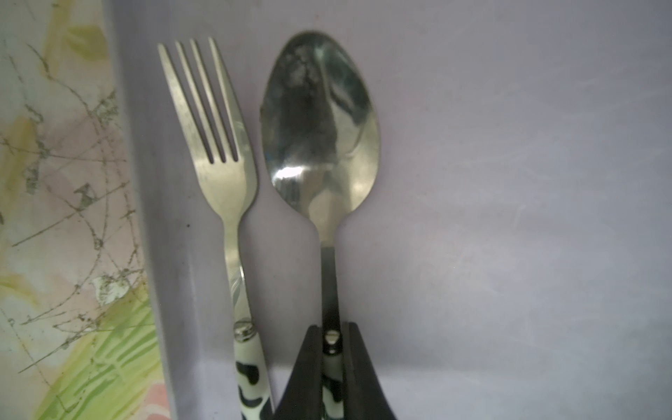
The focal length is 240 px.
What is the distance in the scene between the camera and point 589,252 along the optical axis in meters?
0.09

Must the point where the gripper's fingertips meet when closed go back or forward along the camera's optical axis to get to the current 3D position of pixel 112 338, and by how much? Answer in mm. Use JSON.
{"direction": "forward", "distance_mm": 21}

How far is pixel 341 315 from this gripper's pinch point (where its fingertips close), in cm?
1.0

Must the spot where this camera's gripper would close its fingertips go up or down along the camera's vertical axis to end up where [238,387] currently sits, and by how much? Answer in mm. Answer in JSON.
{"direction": "down", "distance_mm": 33}

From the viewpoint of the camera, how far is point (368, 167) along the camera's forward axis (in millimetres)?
84

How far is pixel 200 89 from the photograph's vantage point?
0.288 feet

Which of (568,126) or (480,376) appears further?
(480,376)

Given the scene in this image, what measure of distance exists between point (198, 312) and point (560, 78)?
6.42 inches

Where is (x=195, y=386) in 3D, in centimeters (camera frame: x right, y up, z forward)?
(-6.6, -8.2, 11.3)

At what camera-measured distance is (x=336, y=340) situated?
0.338 ft

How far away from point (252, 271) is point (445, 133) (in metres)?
0.09

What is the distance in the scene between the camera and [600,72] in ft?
0.25

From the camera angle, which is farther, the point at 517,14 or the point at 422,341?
the point at 422,341

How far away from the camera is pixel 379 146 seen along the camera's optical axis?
0.293 feet

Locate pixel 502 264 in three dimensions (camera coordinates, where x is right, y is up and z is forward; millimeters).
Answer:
(66, -21, 91)

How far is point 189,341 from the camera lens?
0.11 meters

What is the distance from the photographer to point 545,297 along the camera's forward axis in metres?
0.09

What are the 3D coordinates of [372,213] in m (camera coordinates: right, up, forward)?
(0.015, -0.003, 0.092)

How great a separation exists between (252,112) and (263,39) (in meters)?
0.02

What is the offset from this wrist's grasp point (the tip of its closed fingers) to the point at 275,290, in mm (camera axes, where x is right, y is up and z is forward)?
(-25, 16, 7)

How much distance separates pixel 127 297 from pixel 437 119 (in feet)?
0.50

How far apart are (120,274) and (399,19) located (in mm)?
152

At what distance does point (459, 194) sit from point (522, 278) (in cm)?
4.0

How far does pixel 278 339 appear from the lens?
10.6 centimetres
